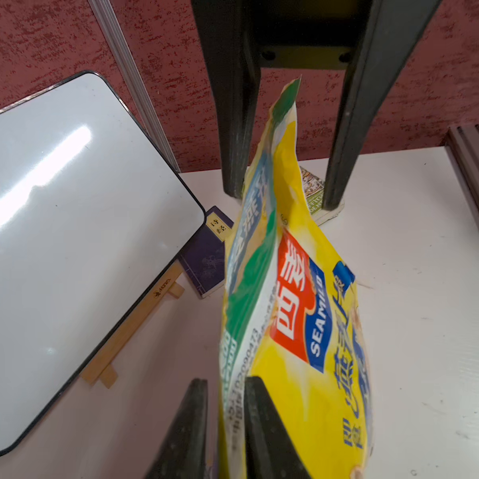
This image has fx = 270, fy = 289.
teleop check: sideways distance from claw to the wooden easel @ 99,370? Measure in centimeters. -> 16.7 cm to the left, roughly.
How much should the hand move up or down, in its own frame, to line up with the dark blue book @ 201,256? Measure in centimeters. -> Move 17.1 cm down.
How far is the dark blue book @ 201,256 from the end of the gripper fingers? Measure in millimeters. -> Distance is 413 mm.
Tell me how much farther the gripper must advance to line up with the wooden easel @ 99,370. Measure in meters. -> 0.180 m from the fingertips.
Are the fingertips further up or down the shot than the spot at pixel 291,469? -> The fingertips are further up in the shot.
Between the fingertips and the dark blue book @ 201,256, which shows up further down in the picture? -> In the picture, the fingertips appear further down.
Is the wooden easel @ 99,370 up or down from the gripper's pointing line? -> It's down in the gripper's frame.
